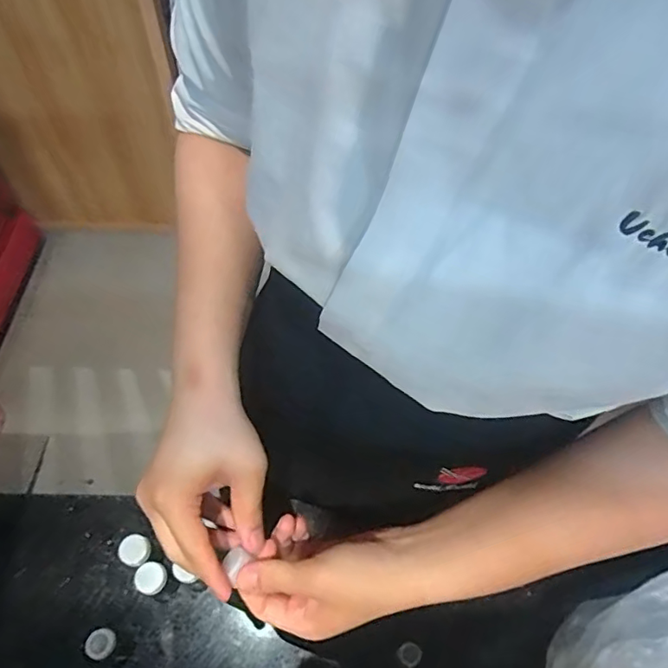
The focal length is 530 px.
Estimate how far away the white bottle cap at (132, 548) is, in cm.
48.4
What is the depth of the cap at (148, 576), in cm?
47.4
